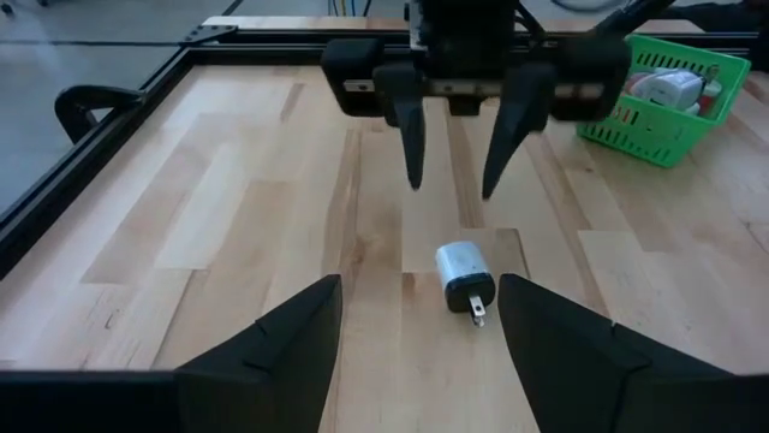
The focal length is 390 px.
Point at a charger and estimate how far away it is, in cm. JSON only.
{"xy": [463, 277], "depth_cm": 22.8}
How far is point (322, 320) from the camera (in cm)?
8.3
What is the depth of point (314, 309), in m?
0.08
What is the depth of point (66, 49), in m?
2.63
